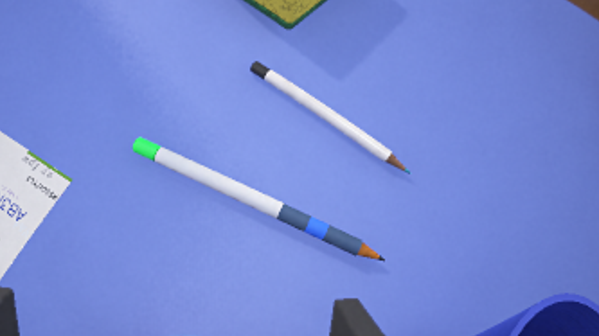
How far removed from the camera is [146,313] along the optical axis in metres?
0.201

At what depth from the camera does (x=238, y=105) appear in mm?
259

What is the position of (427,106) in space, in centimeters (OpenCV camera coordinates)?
(8.3, -3.9, 28.4)

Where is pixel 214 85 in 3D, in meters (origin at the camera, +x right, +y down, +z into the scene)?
(-0.049, -0.049, 0.262)

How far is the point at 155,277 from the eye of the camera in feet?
0.686

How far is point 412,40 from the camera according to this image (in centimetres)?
30.8

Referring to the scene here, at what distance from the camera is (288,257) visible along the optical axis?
22.7cm

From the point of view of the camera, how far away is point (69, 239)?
8.17 inches

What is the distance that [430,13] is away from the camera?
325 mm

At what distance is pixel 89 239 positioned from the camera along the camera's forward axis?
0.688 feet

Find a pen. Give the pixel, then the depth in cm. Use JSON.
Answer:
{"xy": [254, 198], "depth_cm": 22.7}
